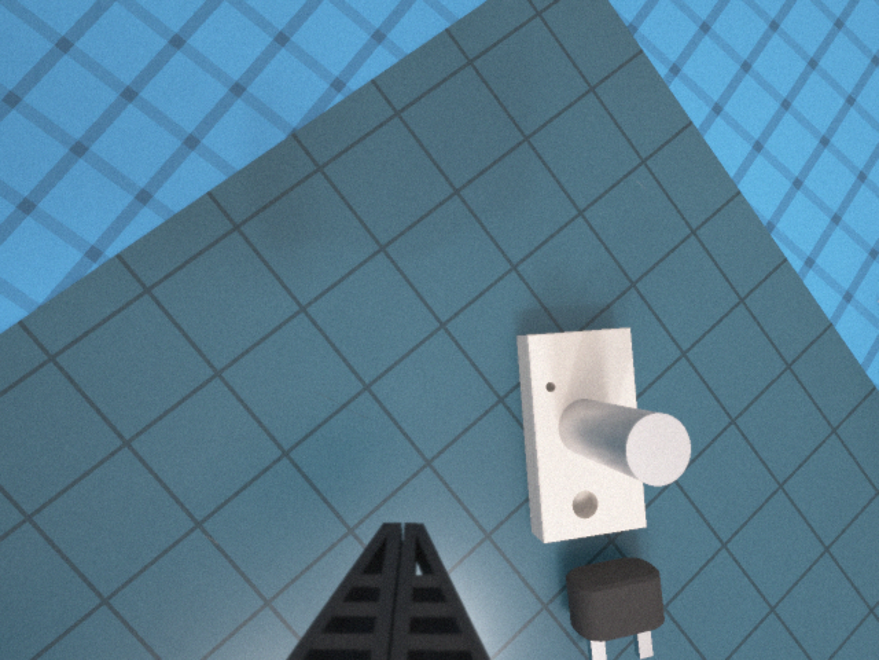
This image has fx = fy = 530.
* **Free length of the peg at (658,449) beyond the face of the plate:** 5.3 cm
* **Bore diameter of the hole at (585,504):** 1.2 cm
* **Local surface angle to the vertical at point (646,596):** 88°
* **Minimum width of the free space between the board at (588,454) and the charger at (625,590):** 1.7 cm
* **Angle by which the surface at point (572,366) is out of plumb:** 90°
